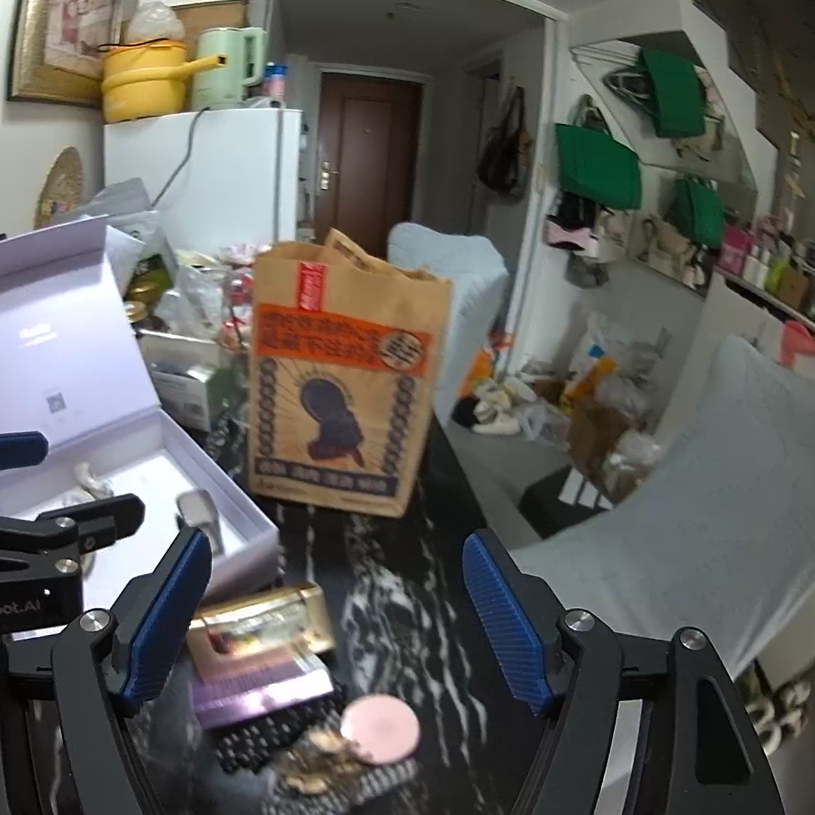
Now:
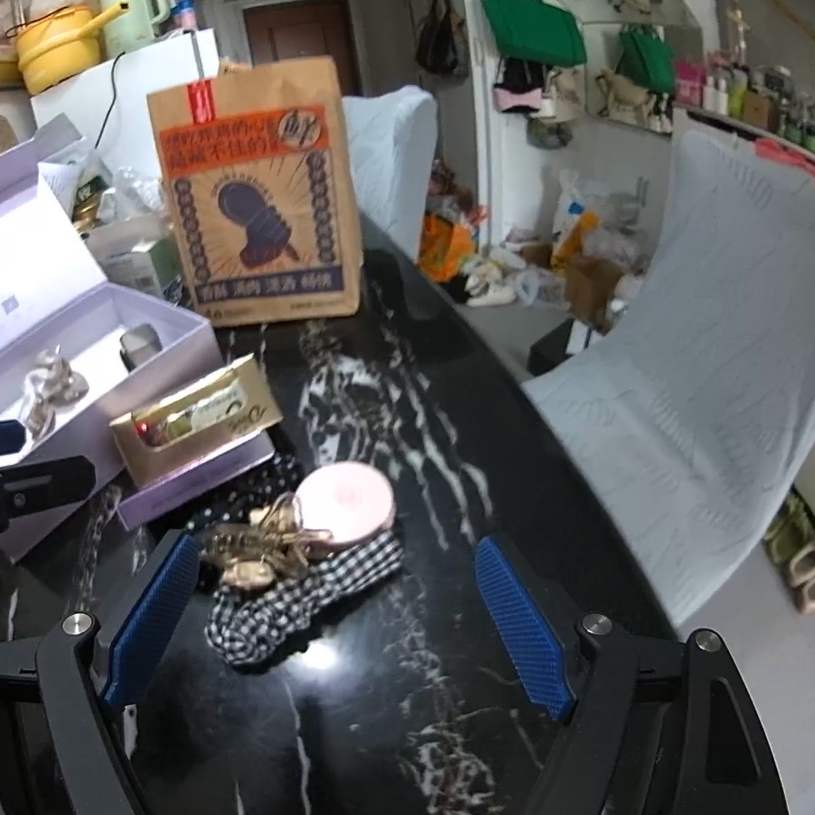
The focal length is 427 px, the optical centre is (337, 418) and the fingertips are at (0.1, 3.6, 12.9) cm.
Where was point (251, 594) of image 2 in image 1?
[307, 795]
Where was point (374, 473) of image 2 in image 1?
[407, 710]
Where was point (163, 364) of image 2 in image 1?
[231, 564]
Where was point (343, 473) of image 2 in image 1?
[383, 707]
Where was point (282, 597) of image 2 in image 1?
[332, 800]
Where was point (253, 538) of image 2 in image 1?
[316, 759]
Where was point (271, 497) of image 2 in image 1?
[322, 716]
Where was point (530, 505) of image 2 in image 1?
[515, 745]
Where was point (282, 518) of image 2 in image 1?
[332, 738]
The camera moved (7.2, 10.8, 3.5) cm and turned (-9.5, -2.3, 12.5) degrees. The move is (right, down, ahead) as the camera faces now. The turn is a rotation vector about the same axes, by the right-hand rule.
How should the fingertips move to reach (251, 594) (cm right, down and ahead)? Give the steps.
In image 1: (307, 795)
Lens distortion: too large to triangulate
Estimated depth ≈ 17.4 cm
Right of the camera ≈ -3.8 cm
Down from the camera ≈ 7.7 cm
From the fingertips = (right, down, depth) - fingertips = (-3.8, 7.7, 17.4) - (0.1, 3.6, 12.9) = (-3.9, 4.1, 4.5) cm
Between the fingers? no
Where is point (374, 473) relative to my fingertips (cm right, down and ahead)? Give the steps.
In image 1: (407, 710)
Lens distortion: too large to triangulate
Estimated depth ≈ 22.1 cm
Right of the camera = (x - centre x) × depth / focal length = (374 - 337) × 22.1 / 427 = 1.9 cm
Down from the camera = (y - centre y) × depth / focal length = (473 - 418) × 22.1 / 427 = 2.8 cm
From the fingertips = (right, down, depth) - fingertips = (1.9, 2.8, 22.1) - (0.1, 3.6, 12.9) = (1.8, -0.8, 9.2) cm
Between the fingers? no
